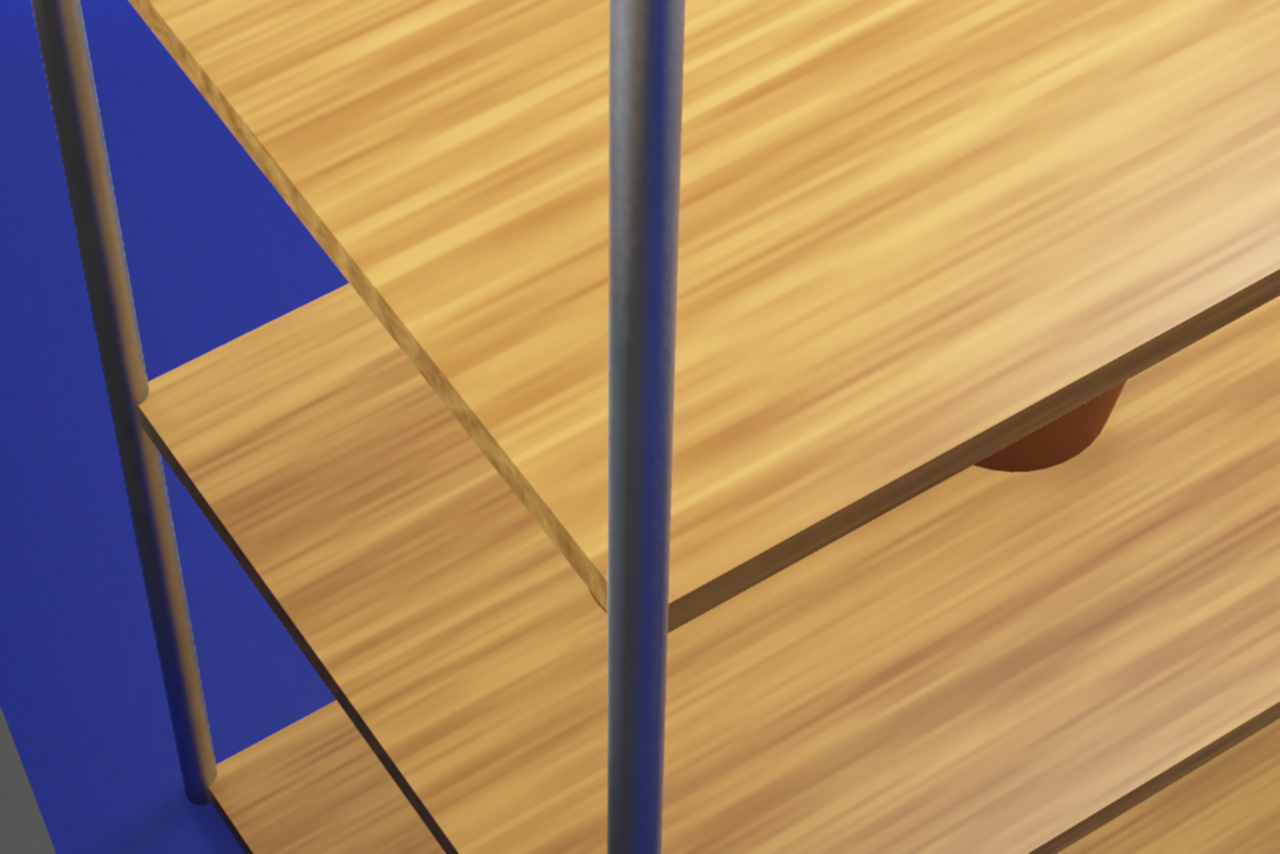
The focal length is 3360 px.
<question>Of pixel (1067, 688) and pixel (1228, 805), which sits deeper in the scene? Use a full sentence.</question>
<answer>Between pixel (1067, 688) and pixel (1228, 805), the greater distance from the camera belongs to pixel (1228, 805).</answer>
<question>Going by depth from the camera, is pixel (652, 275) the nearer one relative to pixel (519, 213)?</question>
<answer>Yes</answer>
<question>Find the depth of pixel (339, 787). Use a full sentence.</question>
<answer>Along the camera's viewing axis, pixel (339, 787) is 44.2 in out.</answer>
